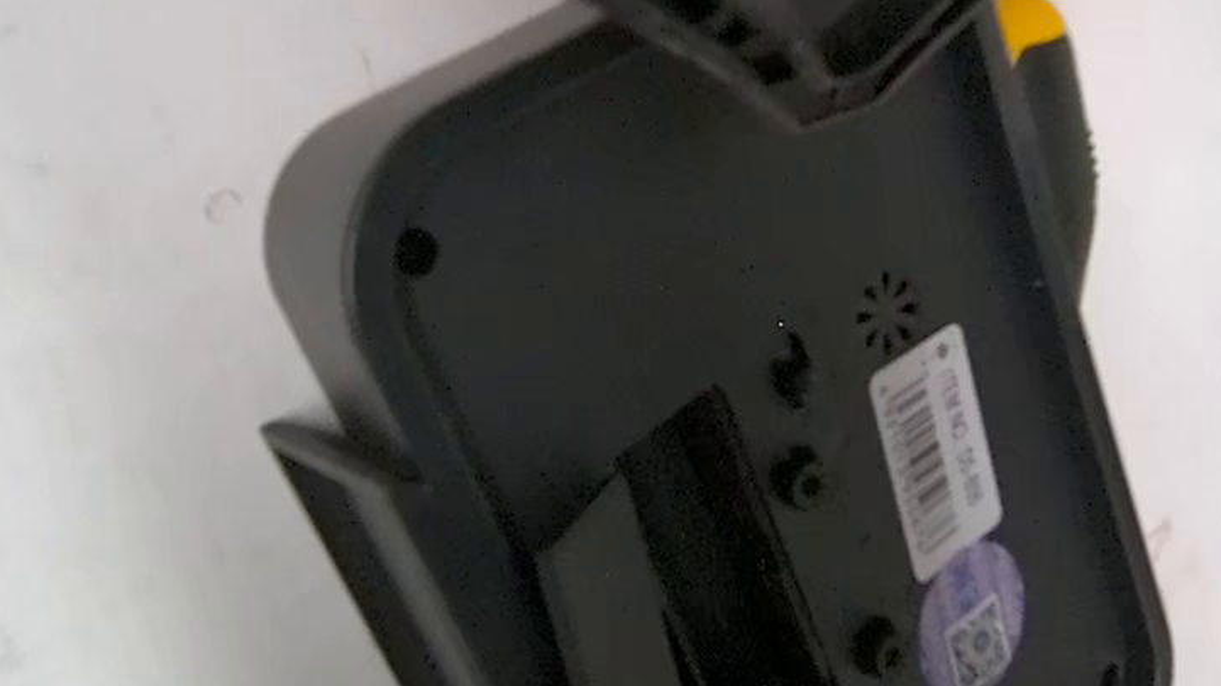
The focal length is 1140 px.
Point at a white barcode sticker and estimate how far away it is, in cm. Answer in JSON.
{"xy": [923, 392], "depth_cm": 16.6}
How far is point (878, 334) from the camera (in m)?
0.160
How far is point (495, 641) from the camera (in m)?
0.126
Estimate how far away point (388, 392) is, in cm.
11.7
